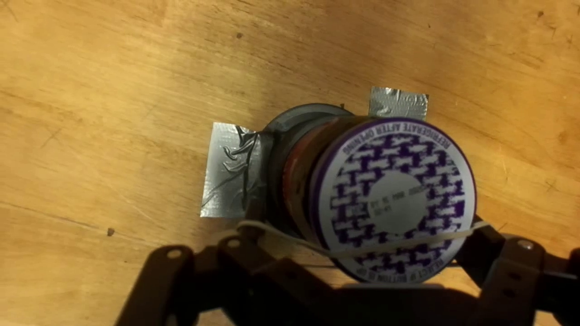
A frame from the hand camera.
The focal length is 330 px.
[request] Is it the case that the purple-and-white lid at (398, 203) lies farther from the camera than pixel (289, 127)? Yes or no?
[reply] No.
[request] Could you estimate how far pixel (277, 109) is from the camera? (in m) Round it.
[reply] 0.25 m.
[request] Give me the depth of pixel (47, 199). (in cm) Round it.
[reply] 23 cm.
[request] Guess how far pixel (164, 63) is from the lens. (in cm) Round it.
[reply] 23 cm.
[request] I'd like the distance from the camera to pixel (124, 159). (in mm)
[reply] 234 mm.
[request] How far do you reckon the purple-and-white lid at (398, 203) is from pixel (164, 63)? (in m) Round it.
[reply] 0.19 m.
